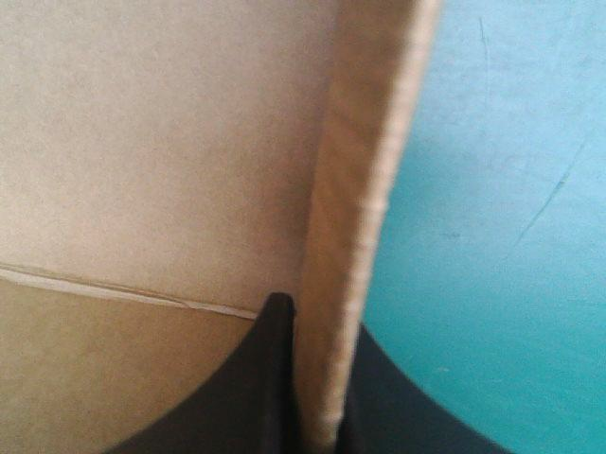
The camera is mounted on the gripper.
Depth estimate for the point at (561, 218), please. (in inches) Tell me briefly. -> It's 6.0 inches away.
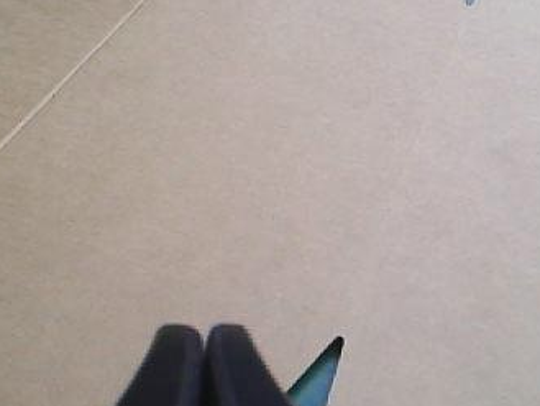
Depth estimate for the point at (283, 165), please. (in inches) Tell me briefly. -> It's 15.3 inches away.
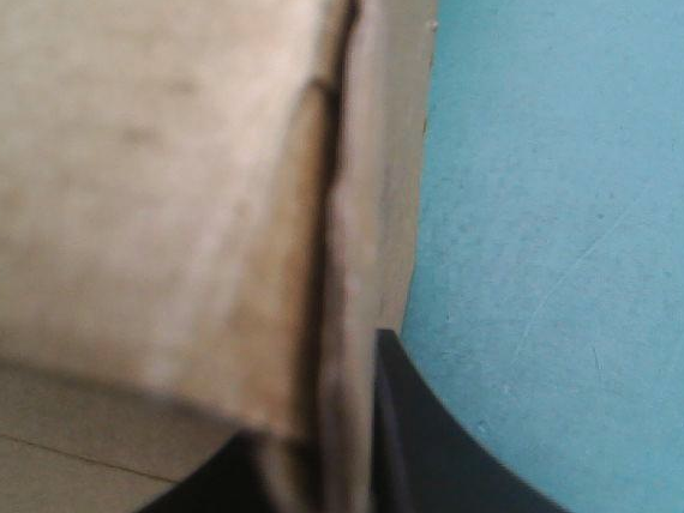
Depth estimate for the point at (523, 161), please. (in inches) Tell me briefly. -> It's 9.2 inches away.
